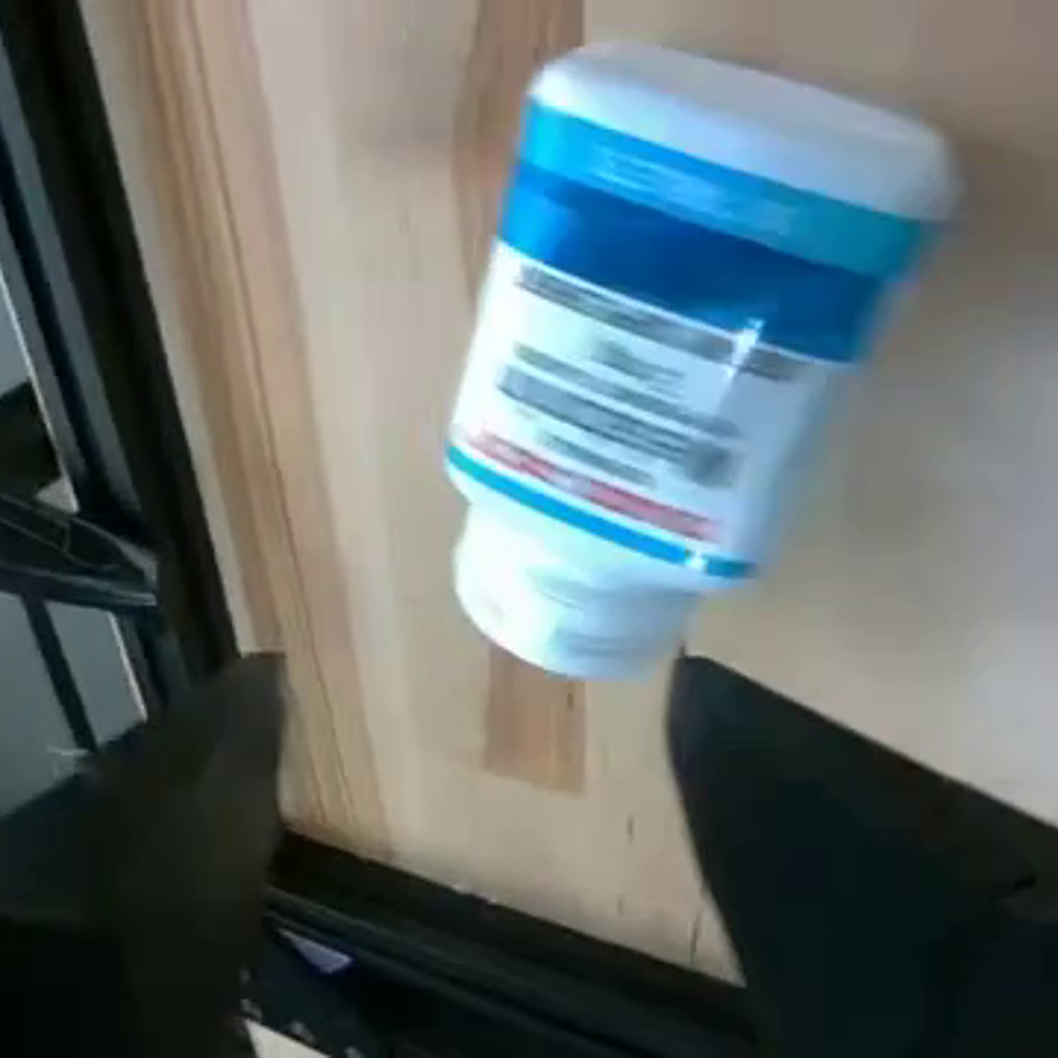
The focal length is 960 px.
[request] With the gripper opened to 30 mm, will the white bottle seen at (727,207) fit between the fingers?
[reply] no
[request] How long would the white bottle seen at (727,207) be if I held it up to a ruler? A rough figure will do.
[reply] about 87 mm
